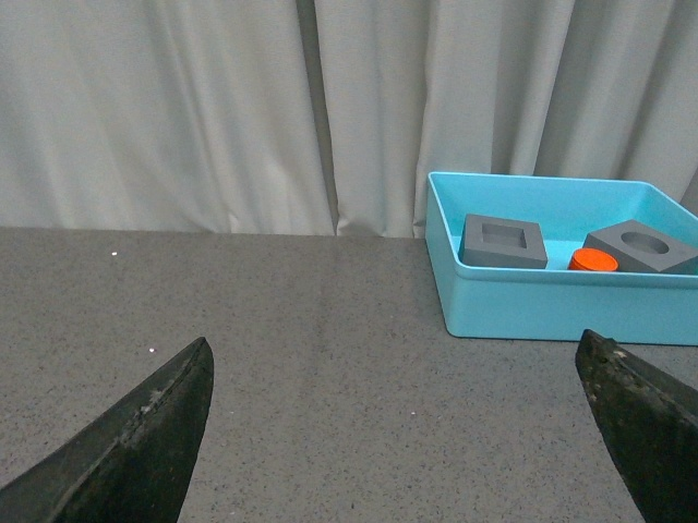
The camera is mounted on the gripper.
How much distance separates the camera from pixel (x=264, y=323)?
Roughly 502 millimetres
Between pixel (x=405, y=477) and pixel (x=217, y=173), what's closest to the camera?
Pixel (x=405, y=477)
I want to know how far pixel (x=634, y=74) is from the camera.
Roughly 575 millimetres
Looking at this photo, what's the depth of pixel (x=55, y=219)?
Roughly 648 millimetres
From the camera, how far is pixel (x=361, y=347)?
Roughly 475 millimetres
Depth to pixel (x=646, y=110), please.
Roughly 611 millimetres
